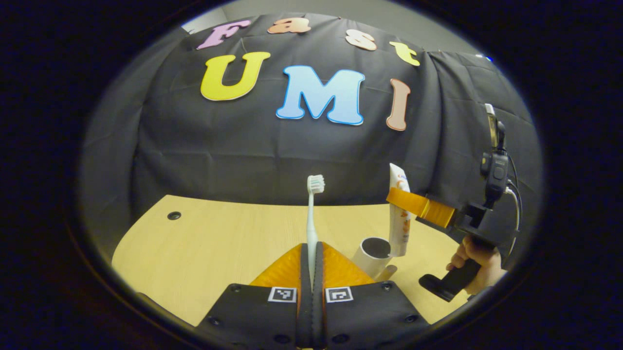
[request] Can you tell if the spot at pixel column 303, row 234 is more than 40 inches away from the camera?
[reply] no
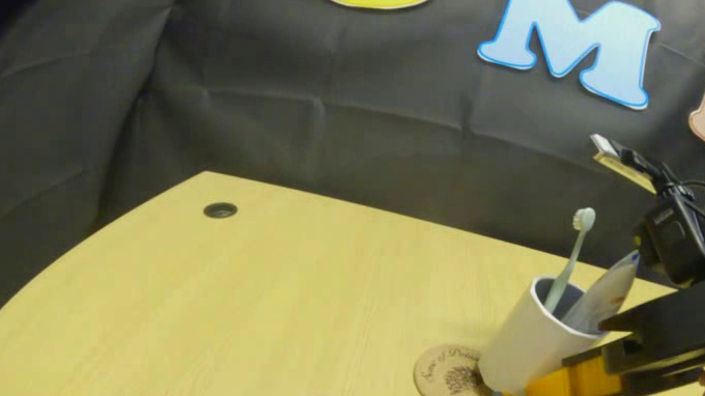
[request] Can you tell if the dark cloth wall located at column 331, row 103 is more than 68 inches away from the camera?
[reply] no
